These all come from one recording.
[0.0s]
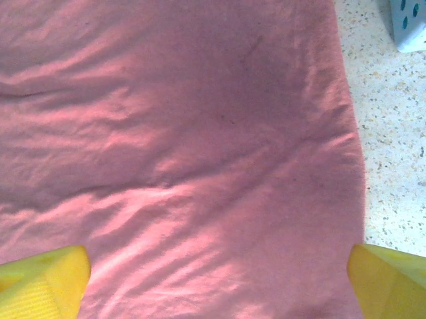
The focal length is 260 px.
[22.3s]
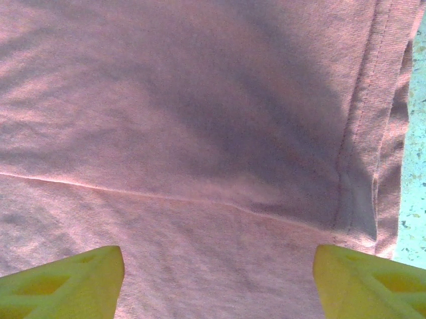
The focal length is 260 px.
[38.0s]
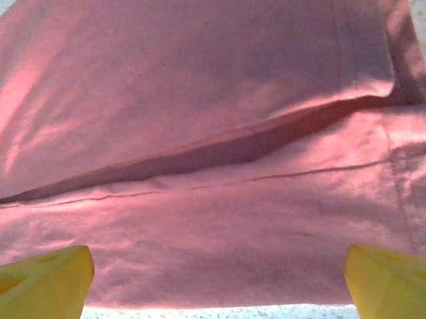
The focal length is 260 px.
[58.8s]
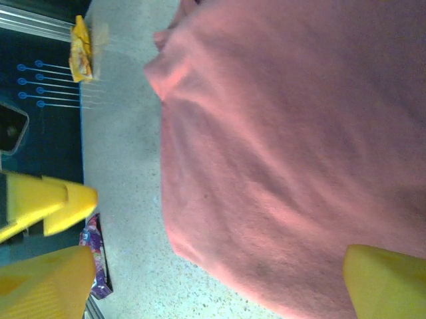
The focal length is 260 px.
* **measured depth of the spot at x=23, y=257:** 66 centimetres.
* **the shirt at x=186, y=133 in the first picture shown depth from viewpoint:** 25 centimetres.
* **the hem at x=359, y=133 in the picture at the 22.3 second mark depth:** 14 centimetres.
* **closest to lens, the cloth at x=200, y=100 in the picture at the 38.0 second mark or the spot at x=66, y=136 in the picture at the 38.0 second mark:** The cloth at x=200, y=100 in the picture at the 38.0 second mark.
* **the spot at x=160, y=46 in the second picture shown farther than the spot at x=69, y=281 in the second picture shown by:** 9 centimetres.
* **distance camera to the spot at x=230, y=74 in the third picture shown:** 15 centimetres.
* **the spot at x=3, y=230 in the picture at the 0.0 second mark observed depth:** 29 centimetres.
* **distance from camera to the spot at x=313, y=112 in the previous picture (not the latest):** 14 centimetres.
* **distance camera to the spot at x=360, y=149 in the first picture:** 22 centimetres.
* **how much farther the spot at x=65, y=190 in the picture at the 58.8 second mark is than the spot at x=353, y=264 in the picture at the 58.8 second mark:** 12 centimetres.
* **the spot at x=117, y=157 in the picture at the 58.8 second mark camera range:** 45 centimetres.
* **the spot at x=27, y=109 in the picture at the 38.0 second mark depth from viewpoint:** 22 centimetres.
